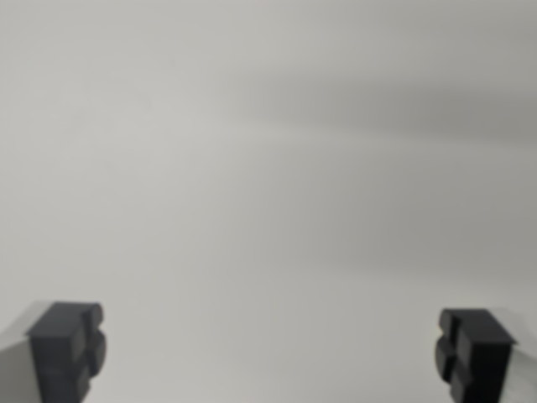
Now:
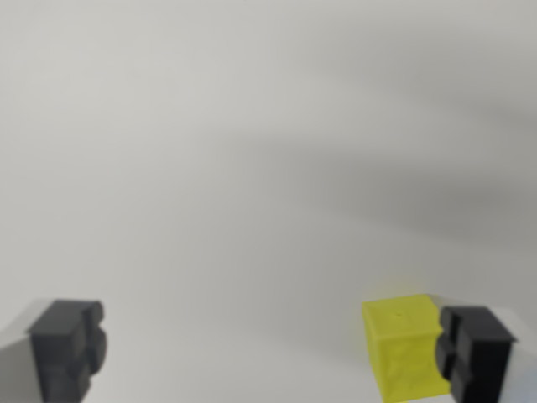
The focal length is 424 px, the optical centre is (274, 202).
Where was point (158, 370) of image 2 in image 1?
[296, 388]
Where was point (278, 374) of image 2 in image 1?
[384, 379]
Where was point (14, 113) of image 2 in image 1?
[184, 224]
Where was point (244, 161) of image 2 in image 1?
[343, 232]
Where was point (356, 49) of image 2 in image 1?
[412, 148]
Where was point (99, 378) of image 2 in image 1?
[254, 399]
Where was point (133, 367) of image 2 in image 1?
[278, 388]
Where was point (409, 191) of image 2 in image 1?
[464, 236]
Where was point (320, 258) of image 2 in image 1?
[405, 291]
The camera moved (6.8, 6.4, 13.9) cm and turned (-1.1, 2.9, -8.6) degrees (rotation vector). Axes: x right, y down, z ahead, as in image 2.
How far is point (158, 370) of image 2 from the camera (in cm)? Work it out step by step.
In image 1: (296, 388)
Lens distortion: small
Corrected for the turn = (296, 388) rotated by (1.1, -2.9, 8.6) degrees = (247, 378)
Disparity in x = 247 − 158 = 89 px
Pixels from centre = 247 − 274 = -27 px
Depth = (focal length × move right − pixels from centre × move ahead) ÷ disparity = (424 × 6.8 − (-27) × 13.9) ÷ 89 = (2883.2 − (-375.3)) ÷ 89 = 3258.5 ÷ 89 = 36.6 cm
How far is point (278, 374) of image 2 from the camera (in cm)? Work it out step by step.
In image 1: (384, 379)
Lens distortion: small
Corrected for the turn = (384, 379) rotated by (1.1, -2.9, 8.6) degrees = (334, 380)
Disparity in x = 334 − 278 = 56 px
Pixels from centre = 334 − 274 = 60 px
Depth = (focal length × move right − pixels from centre × move ahead) ÷ disparity = (424 × 6.8 − 60 × 13.9) ÷ 56 = (2883.2 − 834) ÷ 56 = 2049.2 ÷ 56 = 36.6 cm
